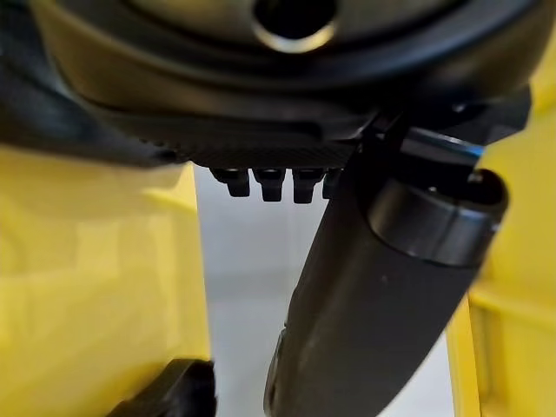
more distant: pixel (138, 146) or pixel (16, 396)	pixel (138, 146)
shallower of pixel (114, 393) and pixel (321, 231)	pixel (321, 231)
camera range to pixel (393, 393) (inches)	3
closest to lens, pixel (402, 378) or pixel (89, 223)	pixel (402, 378)
